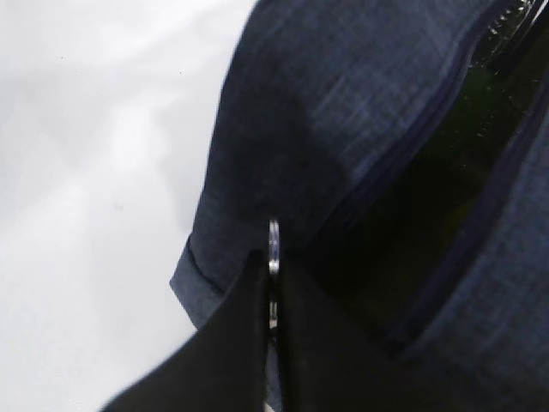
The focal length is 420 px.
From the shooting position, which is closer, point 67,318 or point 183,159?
point 67,318

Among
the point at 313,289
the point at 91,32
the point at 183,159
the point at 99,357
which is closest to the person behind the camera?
the point at 313,289

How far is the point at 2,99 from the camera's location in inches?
15.78

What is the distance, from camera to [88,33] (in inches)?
18.58

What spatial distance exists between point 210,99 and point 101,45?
15.5cm

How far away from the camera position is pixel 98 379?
0.802ft

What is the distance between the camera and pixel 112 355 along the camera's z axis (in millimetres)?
252

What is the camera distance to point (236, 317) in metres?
0.082

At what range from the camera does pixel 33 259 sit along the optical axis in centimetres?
29.3

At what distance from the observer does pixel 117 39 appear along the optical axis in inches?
18.27

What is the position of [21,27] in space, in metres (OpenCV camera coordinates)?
(-0.290, -0.186, 0.482)

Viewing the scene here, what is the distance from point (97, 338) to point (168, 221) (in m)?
0.091

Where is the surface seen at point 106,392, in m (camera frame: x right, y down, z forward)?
(-0.096, 0.114, 0.241)

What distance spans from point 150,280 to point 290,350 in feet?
0.749

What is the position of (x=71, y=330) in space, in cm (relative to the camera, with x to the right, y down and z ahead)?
(-12.7, 8.6, 26.2)

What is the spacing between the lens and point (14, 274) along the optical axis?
0.942 ft

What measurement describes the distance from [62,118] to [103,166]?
3.10 inches

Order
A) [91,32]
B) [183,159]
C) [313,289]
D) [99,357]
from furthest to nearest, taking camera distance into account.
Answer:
[91,32]
[183,159]
[99,357]
[313,289]

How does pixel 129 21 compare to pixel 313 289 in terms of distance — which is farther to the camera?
pixel 129 21

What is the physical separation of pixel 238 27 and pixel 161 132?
0.178m

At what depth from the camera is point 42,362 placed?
25.1cm

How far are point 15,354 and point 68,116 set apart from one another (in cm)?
21.4
